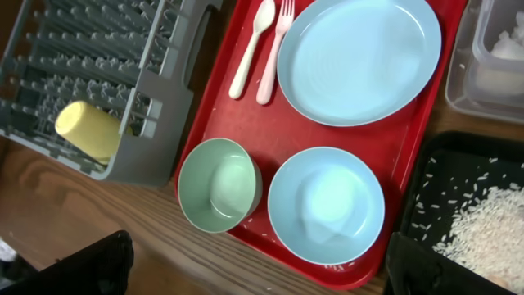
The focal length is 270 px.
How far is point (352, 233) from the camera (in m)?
0.289
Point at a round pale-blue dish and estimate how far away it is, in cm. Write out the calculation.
Pixel: (359, 54)
Edge pixels: (277, 63), (436, 63)
Size in the image = 436 - 277 = 159 px
Physical size: about 18.6 cm
Depth = focal length * physical size / size in the image = 270 * 18.6 / 159 = 31.6 cm
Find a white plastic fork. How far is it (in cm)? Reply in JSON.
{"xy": [286, 15], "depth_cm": 38.6}
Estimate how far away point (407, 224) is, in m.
0.267
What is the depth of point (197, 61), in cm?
45.9
